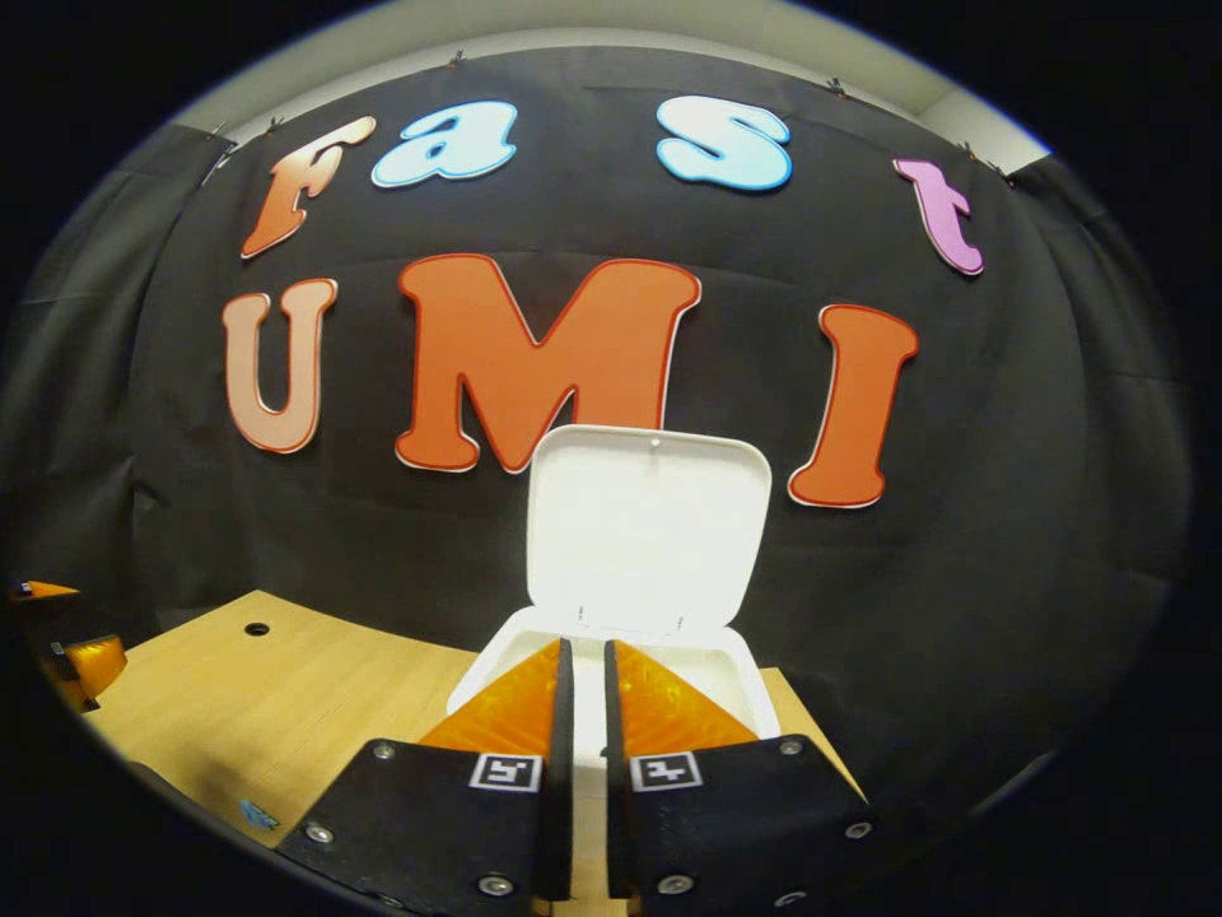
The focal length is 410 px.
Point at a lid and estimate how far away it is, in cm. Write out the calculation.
Position in the image: (649, 498)
Edges: (528, 517), (757, 543)
Apparent span = √((757 - 528)² + (543 - 517)²) = 230 px
Physical span ≈ 16.7 cm
Depth = focal length · physical span / apparent span = 410 · 16.7 / 230 = 29.8 cm
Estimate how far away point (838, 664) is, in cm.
51.2
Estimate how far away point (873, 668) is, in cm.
46.5
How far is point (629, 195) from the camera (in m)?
0.363
